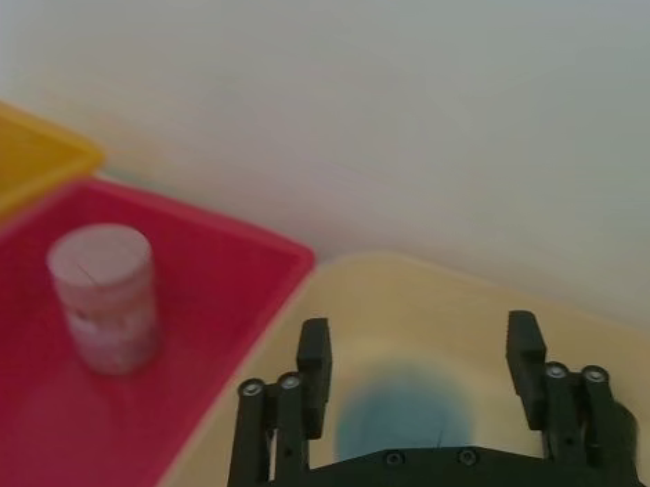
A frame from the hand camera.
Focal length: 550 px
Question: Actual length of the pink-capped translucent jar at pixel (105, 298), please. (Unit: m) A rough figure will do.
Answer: 0.09 meters.

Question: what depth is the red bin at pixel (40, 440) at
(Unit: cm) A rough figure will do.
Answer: 29 centimeters.

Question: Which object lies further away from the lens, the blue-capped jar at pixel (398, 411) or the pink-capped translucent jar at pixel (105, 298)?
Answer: The blue-capped jar.

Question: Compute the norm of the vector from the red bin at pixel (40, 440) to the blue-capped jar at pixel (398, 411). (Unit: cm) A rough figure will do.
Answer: 20 centimeters.

